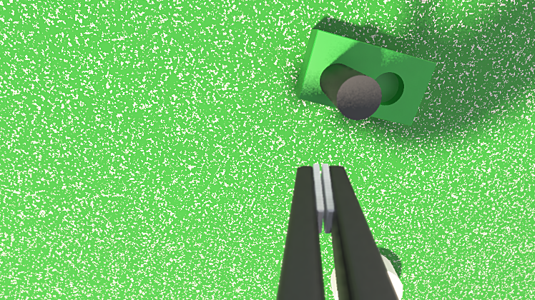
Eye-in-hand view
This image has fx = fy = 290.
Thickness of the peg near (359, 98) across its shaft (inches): 0.8
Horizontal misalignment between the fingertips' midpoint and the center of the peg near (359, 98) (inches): 1.3
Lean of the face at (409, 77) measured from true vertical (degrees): 90
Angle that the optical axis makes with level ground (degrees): 66
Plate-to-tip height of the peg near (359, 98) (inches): 1.8
